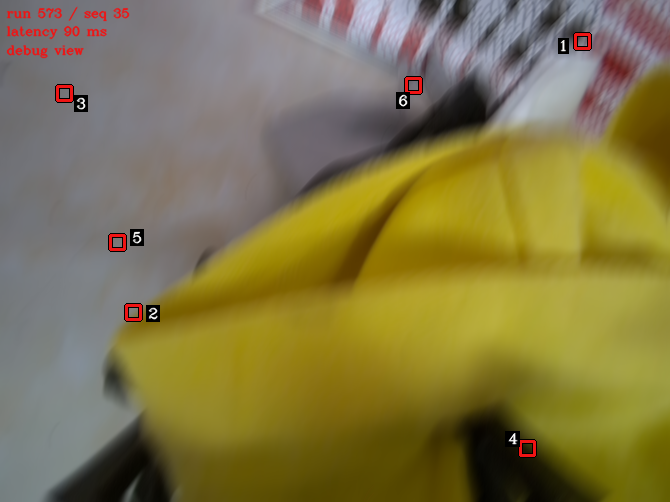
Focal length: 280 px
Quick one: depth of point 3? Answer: About 16.1cm.
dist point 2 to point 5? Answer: About 3.8cm.
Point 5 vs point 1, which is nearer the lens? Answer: Point 5.
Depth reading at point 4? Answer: About 6.9cm.
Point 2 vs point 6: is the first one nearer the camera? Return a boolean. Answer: True
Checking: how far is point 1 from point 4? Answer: About 38.6cm.
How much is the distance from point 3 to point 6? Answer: About 27.2cm.
